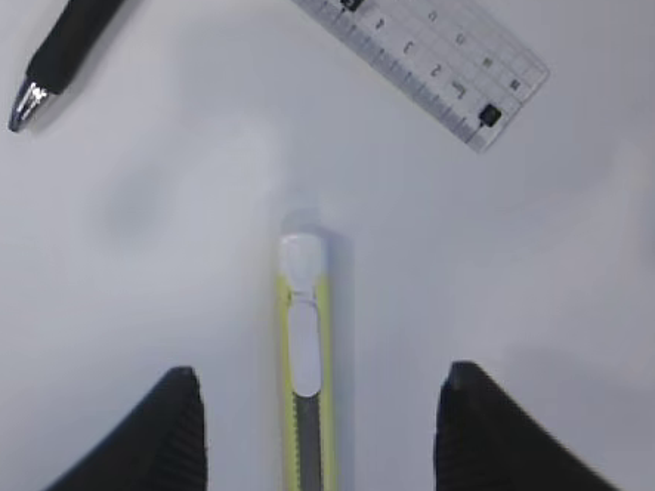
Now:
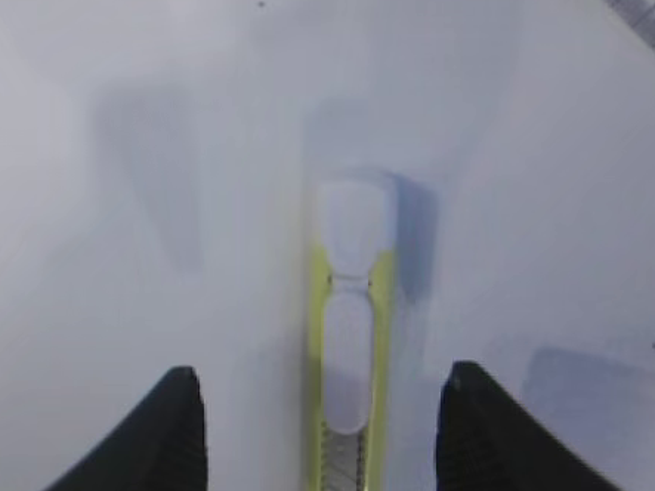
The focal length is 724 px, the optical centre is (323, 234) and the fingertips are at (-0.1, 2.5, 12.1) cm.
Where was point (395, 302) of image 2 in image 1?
[331, 310]
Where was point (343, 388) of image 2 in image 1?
[304, 366]
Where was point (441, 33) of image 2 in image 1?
[342, 138]
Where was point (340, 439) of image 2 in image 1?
[305, 402]
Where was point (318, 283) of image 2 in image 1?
[282, 298]
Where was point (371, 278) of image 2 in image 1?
[315, 293]
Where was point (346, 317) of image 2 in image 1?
[301, 319]
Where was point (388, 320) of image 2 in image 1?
[328, 321]
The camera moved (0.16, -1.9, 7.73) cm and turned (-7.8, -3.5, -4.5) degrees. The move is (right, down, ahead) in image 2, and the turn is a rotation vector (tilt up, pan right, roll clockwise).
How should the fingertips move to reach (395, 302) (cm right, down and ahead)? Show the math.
In image 1: (331, 310)
Lens distortion: small
With the camera's turn undone = (331, 310) rotated by (7.8, 3.5, 4.5) degrees = (373, 213)
Parallax in y = 213 - 302 = -89 px
Pixels from centre = 213 - 234 = -21 px
Depth = (focal length * move down - pixels from centre * move ahead) / parallax = (724 * (-1.9) - (-21) * 7.73) / (-89) = (-1375.6 - (-162.33)) / (-89) = -1213.27 / (-89) = 13.6 cm
Right of the camera = (x - centre x) * depth / focal length = (395 - 323) * 13.6 / 724 = 1.4 cm
Down from the camera = (y - centre y) * depth / focal length = (302 - 234) * 13.6 / 724 = 1.3 cm
From the fingertips = (right, down, depth) - fingertips = (1.4, 1.3, 13.6) - (-0.1, 2.5, 12.1) = (1.5, -1.2, 1.5) cm
Would the fingertips close on that exact spot? no
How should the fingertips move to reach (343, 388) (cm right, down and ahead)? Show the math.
In image 1: (304, 366)
Lens distortion: small
With the camera's turn undone = (304, 366) rotated by (7.8, 3.5, 4.5) degrees = (342, 266)
Parallax in y = 266 - 388 = -122 px
Pixels from centre = 266 - 234 = 32 px
Depth = (focal length * move down - pixels from centre * move ahead) / parallax = (724 * (-1.9) - 32 * 7.73) / (-122) = (-1375.6 - 247.36) / (-122) = -1622.96 / (-122) = 13.3 cm
Right of the camera = (x - centre x) * depth / focal length = (343 - 323) * 13.3 / 724 = 0.4 cm
Down from the camera = (y - centre y) * depth / focal length = (388 - 234) * 13.3 / 724 = 2.8 cm
From the fingertips = (right, down, depth) - fingertips = (0.4, 2.8, 13.3) - (-0.1, 2.5, 12.1) = (0.5, 0.3, 1.2) cm
Would the fingertips close on that exact spot? maybe
